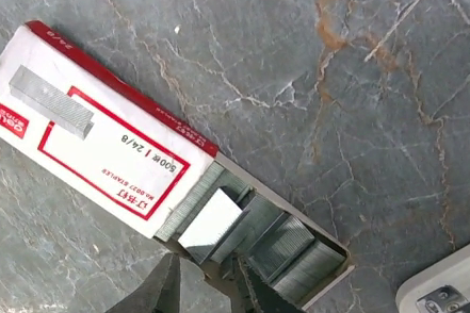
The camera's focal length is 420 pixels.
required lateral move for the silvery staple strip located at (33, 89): left
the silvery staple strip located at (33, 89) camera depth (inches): 5
